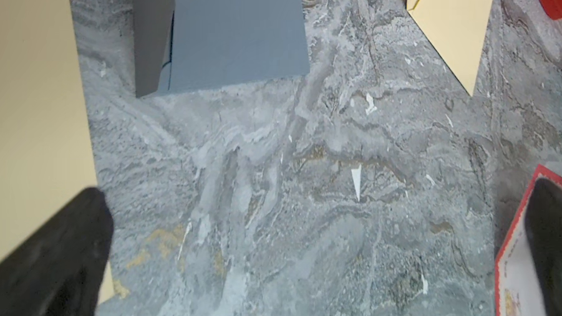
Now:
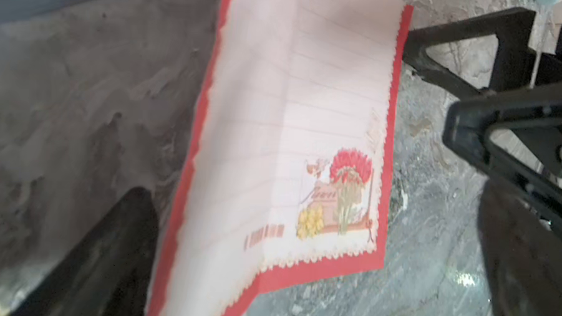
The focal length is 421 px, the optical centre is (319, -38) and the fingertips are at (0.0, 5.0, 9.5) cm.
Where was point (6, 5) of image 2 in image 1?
[203, 82]
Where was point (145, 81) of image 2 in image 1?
[252, 133]
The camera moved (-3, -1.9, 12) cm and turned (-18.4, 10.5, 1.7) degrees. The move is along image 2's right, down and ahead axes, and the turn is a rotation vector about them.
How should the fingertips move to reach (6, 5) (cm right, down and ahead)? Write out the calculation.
Same point in image 1: (203, 82)
Lens distortion: small
With the camera's turn undone = (203, 82) rotated by (18.4, -10.5, -1.7) degrees = (123, -49)
Parallax in x = 123 - 6 = 117 px
Pixels from centre = 123 - 319 = -196 px
Depth = (focal length · move right - pixels from centre · move ahead) / parallax = (421 · (-3) - (-196) · 12) / 117 = (-1263 - (-2352)) / 117 = 1089 / 117 = 9.3 cm
Right of the camera = (x - centre x) · depth / focal length = (6 - 319) · 9.3 / 421 = -6.9 cm
Down from the camera = (y - centre y) · depth / focal length = (5 - (-38)) · 9.3 / 421 = 0.9 cm
Offset = (right, down, depth) - fingertips = (-6.9, 0.9, 9.3) - (0.0, 5.0, 9.5) = (-6.9, -4.1, -0.2) cm
Between the fingers? no
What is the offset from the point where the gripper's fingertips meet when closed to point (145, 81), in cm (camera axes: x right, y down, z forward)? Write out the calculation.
Same point in image 1: (252, 133)
Lens distortion: small, but non-square pixels can throw off triangulation
Depth by eye ≈ 12.3 cm
Right of the camera ≈ -5.1 cm
Down from the camera ≈ 3.3 cm
Offset = (right, down, depth) - fingertips = (-5.1, 3.3, 12.3) - (0.0, 5.0, 9.5) = (-5.1, -1.7, 2.8) cm
Between the fingers? no
